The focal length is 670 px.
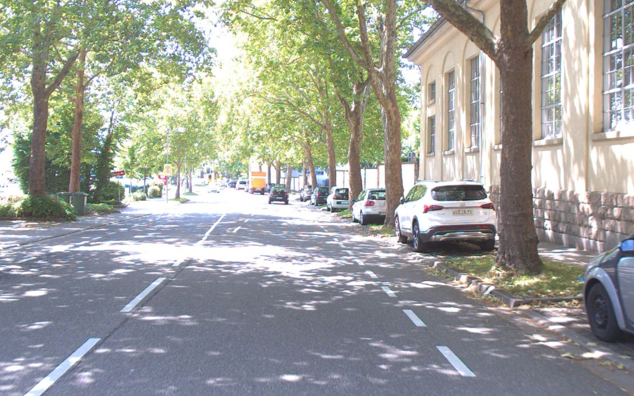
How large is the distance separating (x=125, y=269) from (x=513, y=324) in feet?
23.1

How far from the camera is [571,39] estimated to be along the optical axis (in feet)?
53.2

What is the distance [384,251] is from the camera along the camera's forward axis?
1631cm

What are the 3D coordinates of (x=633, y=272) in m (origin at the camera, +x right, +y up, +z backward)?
(2.97, -0.67, -6.35)

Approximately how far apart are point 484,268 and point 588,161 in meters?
5.12

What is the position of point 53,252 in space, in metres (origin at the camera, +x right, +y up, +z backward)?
(-5.99, -1.19, -15.13)

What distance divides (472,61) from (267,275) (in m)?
16.9

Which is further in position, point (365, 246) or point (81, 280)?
point (365, 246)

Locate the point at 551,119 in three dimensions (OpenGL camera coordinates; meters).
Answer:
(6.34, 2.02, -18.18)

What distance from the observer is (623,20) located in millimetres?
14172

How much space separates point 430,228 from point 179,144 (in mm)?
46723

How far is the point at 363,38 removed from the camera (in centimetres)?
2071

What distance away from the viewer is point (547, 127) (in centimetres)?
1822

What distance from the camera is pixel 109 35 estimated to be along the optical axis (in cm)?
2449

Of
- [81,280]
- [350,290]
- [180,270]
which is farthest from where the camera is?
[180,270]

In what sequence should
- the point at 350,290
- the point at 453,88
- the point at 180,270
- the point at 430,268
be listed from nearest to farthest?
the point at 350,290 → the point at 180,270 → the point at 430,268 → the point at 453,88

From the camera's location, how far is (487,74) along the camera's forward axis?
22679 millimetres

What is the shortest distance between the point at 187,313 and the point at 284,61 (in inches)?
1190

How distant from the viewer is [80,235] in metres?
20.3

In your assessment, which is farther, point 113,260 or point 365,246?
point 365,246

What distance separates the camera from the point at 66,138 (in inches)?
1442

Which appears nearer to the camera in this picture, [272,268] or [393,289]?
[393,289]

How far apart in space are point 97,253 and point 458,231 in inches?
325
